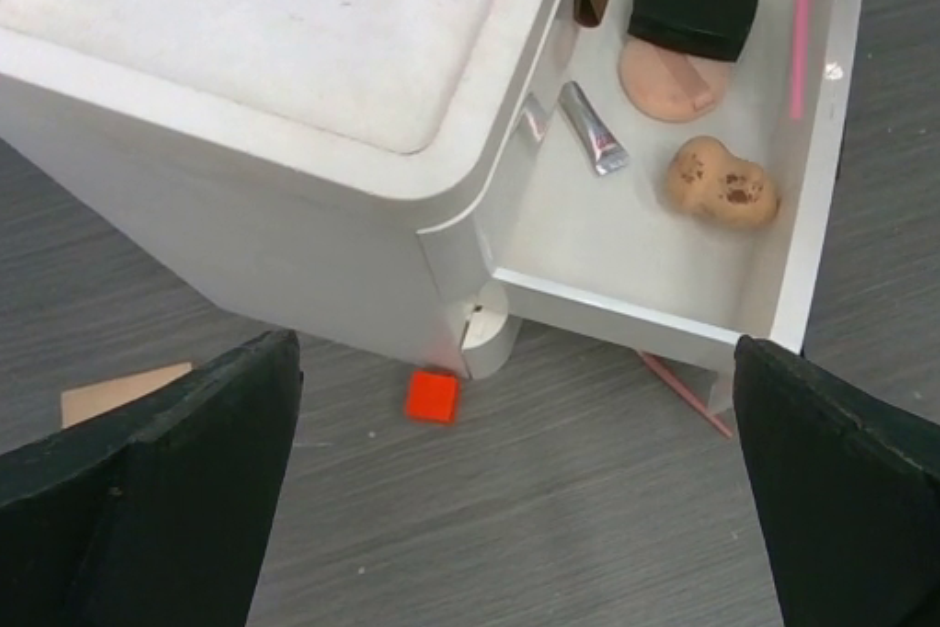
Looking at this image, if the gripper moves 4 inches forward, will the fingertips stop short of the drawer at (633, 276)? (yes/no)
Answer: yes
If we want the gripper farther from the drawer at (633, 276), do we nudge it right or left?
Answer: left
